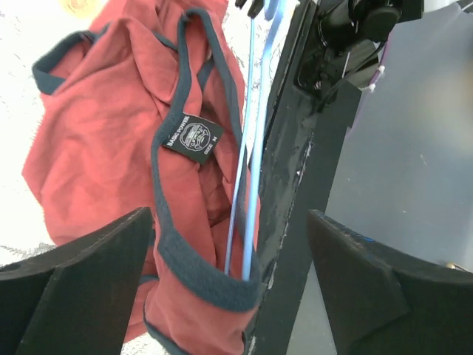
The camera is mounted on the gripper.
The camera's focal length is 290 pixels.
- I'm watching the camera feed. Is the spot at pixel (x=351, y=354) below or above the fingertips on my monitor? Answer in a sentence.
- In the picture, the spot at pixel (x=351, y=354) is below the fingertips.
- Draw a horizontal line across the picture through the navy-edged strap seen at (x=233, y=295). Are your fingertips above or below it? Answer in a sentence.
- In the picture, the fingertips are above the navy-edged strap seen at (x=233, y=295).
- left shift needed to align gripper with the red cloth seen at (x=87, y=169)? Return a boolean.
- true
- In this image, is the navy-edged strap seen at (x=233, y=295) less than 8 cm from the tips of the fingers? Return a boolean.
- true
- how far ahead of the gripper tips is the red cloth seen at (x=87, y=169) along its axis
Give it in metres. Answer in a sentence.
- The along-axis distance from the fingertips to the red cloth seen at (x=87, y=169) works out to 0.084 m.
